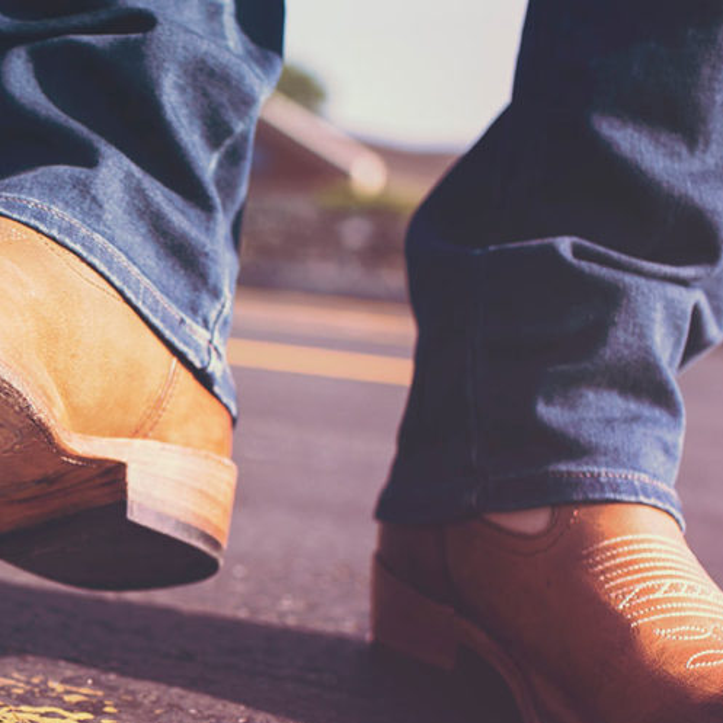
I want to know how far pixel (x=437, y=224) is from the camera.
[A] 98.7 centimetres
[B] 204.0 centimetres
A
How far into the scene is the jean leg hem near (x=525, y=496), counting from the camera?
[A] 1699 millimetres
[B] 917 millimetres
B
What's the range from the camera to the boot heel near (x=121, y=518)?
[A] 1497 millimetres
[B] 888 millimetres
B
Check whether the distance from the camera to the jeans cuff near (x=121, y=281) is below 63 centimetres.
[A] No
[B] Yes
A
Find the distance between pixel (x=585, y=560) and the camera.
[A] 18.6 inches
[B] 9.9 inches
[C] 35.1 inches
C
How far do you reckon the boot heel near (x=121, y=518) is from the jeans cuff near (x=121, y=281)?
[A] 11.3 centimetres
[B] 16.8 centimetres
A
